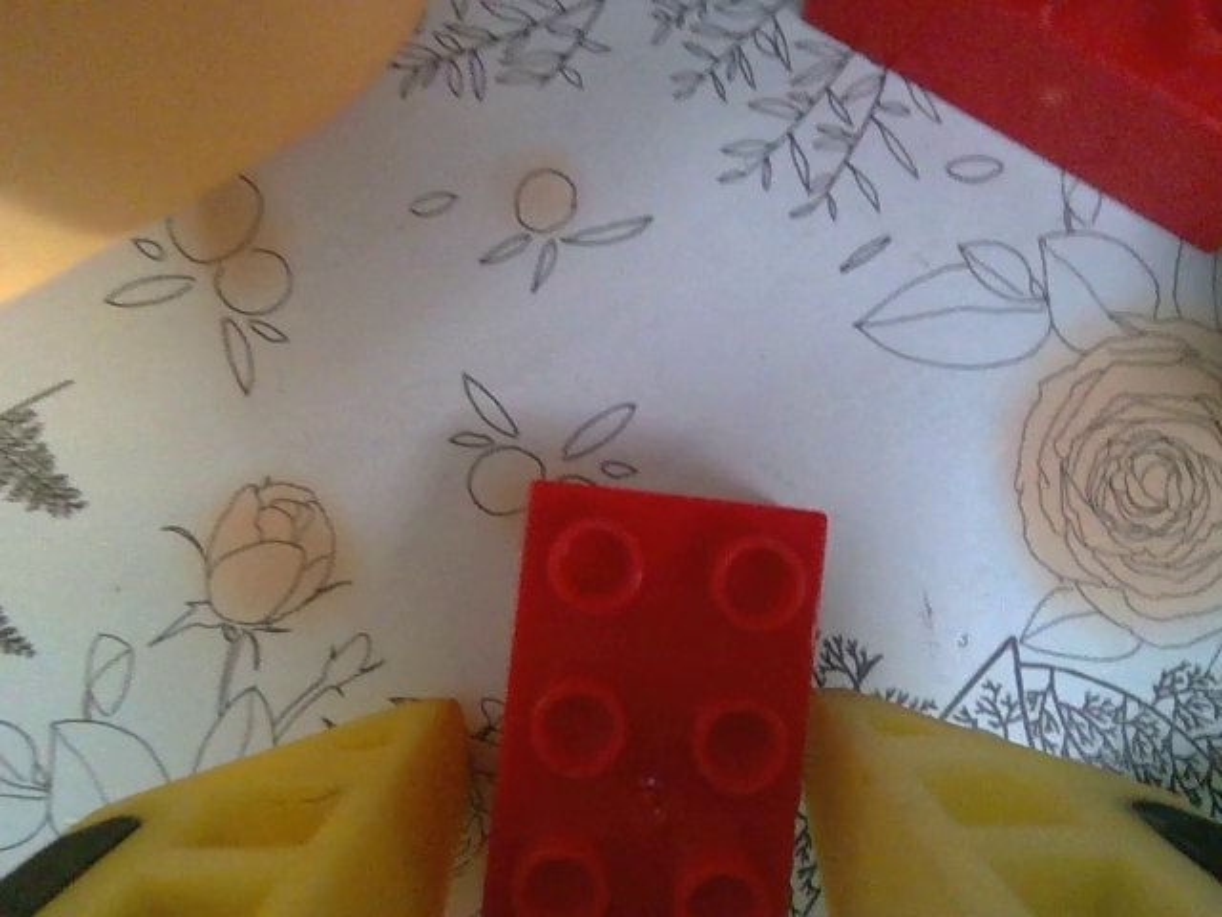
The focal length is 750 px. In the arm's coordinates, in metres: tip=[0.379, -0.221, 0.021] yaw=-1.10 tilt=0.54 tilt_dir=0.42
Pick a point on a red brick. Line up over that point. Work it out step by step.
Red brick: at (661, 667)
Where the gripper would land: (631, 732)
Offset right in the image ≈ 0.003 m
Offset up in the image ≈ 0.012 m
Image right, in the arm's axes = (cos(yaw), sin(yaw)) = (cos(-1.10), sin(-1.10)) = (0.454, -0.891)
Image up, in the arm's axes = (-sin(yaw), cos(yaw)) = (0.891, 0.454)
Move = offset right * image right + offset up * image up = 0.003 * (0.454, -0.891) + 0.012 * (0.891, 0.454) = (0.012, 0.003) m
Goal = tip + move = (0.379, -0.221) + (0.012, 0.003) = (0.391, -0.218) m
Length of the move = sqrt(0.012^2 + 0.003^2) = 0.012 m
Lined up to begin with (within 0.02 m)? 0.012 < 0.02, so yes
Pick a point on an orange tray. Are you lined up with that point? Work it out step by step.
Orange tray: at (172, 98)
Where the gripper would land: (631, 732)
Offset right in the image ≈ -0.043 m
Offset up in the image ≈ 0.067 m
Image right, in the arm's axes = (cos(yaw), sin(yaw)) = (cos(-1.10), sin(-1.10)) = (0.454, -0.891)
Image up, in the arm's axes = (-sin(yaw), cos(yaw)) = (0.891, 0.454)
Move = offset right * image right + offset up * image up = -0.043 * (0.454, -0.891) + 0.067 * (0.891, 0.454) = (0.040, 0.069) m
Goal = tip + move = (0.379, -0.221) + (0.040, 0.069) = (0.419, -0.152) m
Length of the move = sqrt(0.040^2 + 0.069^2) = 0.080 m
Lined up (within 0.02 m)? 0.080 >= 0.02, so no
